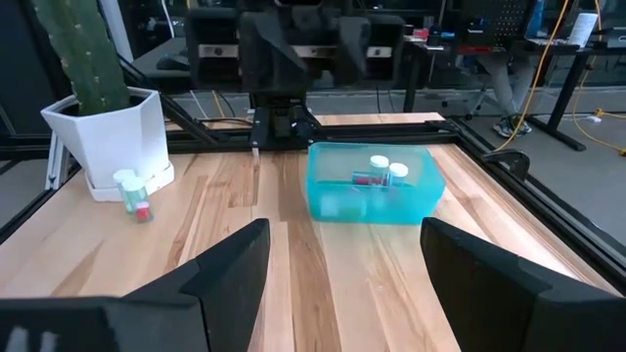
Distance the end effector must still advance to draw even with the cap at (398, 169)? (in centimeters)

31.8 cm.

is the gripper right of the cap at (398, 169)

Nope.

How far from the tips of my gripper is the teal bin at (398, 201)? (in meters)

0.318 m.

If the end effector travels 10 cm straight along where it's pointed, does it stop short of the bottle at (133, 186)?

Yep.

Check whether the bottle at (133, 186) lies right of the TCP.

Nope.

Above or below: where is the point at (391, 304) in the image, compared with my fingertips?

Below.

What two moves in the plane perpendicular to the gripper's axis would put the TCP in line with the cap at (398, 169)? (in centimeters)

Right by 9.8 cm and down by 9.0 cm.

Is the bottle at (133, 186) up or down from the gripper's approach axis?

Down.

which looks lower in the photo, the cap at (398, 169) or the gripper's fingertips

The gripper's fingertips.

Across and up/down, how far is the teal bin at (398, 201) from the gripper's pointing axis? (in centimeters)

Right by 9.2 cm and down by 12.1 cm.

